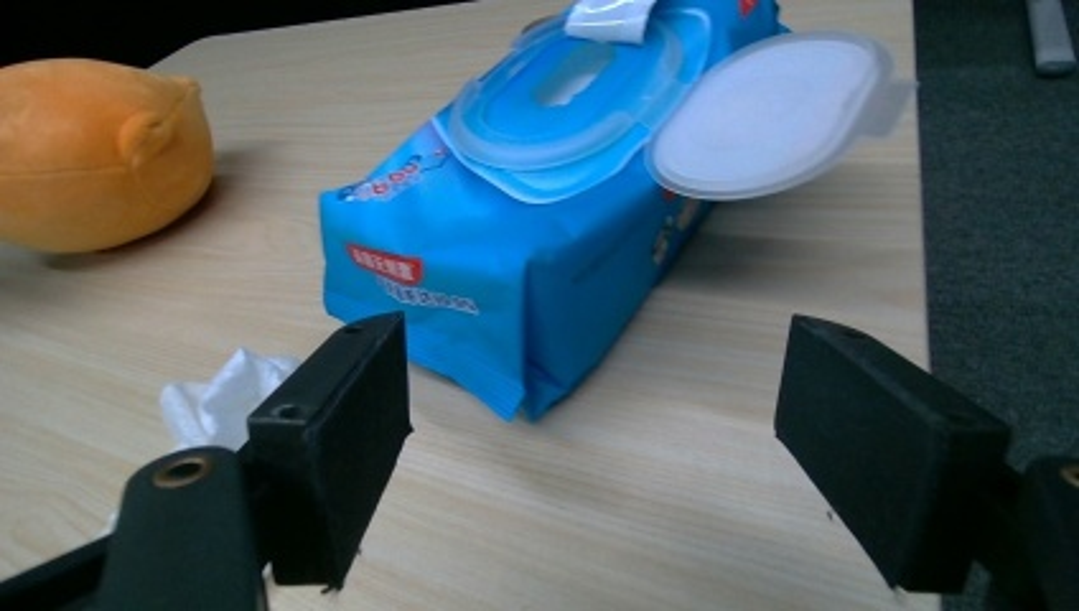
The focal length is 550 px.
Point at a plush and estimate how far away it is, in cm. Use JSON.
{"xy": [105, 143], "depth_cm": 29.7}
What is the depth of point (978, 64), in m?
1.32
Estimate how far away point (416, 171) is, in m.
0.21
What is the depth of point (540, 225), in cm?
16.8
